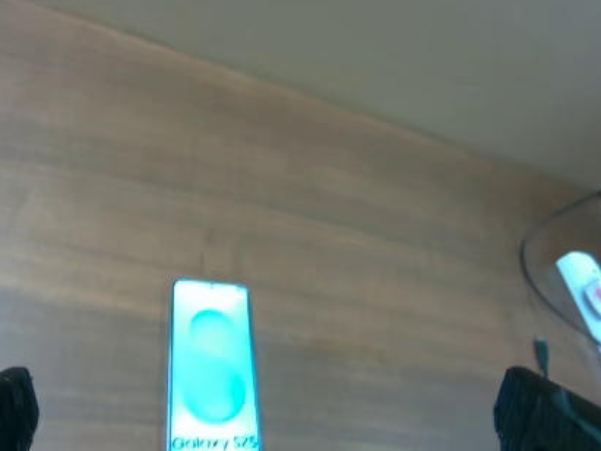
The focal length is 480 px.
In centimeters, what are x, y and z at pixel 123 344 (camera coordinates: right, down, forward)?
(-13.7, 9.2, 35.7)

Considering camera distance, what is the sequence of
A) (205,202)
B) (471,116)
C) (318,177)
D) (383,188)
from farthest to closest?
(471,116)
(383,188)
(318,177)
(205,202)

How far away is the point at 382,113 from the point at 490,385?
1.318ft

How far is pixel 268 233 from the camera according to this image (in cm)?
48.8

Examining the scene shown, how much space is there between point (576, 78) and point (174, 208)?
0.59 meters

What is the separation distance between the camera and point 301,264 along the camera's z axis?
483 mm

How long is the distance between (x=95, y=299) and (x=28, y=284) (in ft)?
0.17

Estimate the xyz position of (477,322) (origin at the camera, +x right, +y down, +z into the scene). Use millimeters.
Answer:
(197, 109, 544)

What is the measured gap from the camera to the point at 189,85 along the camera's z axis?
575 millimetres

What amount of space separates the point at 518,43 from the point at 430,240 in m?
0.29

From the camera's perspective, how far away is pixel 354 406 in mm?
413

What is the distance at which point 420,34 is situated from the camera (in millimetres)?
616

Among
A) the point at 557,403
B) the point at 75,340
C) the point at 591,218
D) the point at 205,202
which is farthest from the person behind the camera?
the point at 591,218

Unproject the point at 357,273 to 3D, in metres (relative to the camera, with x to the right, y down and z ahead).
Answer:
(0.059, 0.050, 0.508)

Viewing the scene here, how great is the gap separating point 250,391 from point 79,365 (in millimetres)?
131

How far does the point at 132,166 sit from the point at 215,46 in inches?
9.20

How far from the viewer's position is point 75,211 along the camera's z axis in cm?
40.6

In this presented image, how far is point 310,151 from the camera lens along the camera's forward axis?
1.962ft

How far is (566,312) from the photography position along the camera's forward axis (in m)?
0.63

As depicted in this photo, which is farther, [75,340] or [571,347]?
[571,347]

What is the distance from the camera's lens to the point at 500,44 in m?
0.64

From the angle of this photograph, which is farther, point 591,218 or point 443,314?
point 591,218

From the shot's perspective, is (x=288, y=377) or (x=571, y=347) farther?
(x=571, y=347)
